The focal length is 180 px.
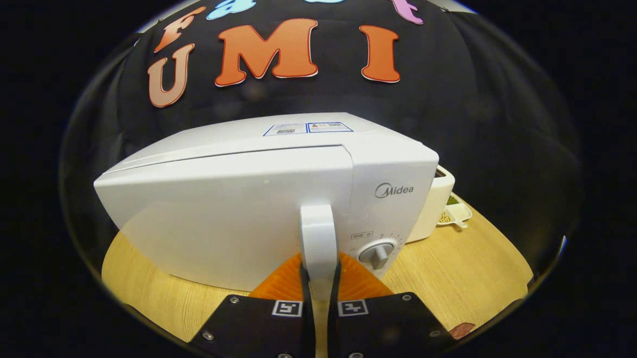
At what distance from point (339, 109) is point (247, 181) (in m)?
0.530

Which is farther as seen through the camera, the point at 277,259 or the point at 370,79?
the point at 370,79

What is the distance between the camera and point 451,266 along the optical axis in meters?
0.232

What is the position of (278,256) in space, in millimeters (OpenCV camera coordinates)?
(-36, 82, 147)

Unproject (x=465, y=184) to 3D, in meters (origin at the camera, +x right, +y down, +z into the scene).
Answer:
(0.822, 0.032, 0.748)

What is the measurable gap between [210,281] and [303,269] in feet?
0.660

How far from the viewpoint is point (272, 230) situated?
0.418 ft

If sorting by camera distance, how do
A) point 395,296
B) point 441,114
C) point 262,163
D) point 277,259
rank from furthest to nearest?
point 441,114 > point 277,259 > point 262,163 > point 395,296

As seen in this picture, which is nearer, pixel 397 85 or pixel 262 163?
pixel 262 163

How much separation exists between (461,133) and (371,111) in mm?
484

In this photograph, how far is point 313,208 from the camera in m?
0.116

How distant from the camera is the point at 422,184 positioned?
0.394 feet

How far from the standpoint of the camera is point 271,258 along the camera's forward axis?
5.82 inches

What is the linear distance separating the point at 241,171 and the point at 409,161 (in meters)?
0.108

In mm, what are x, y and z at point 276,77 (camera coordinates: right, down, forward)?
(-133, -376, 474)

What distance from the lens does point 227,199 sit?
0.361ft

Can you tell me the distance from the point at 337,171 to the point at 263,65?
570 mm

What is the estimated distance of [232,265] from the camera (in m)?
0.155

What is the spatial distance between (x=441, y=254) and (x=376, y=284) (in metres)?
0.295

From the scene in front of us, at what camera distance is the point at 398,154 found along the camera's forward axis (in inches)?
4.36

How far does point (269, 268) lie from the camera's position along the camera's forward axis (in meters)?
0.158

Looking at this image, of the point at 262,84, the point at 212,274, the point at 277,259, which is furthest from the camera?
the point at 262,84

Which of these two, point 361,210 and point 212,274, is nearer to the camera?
point 361,210
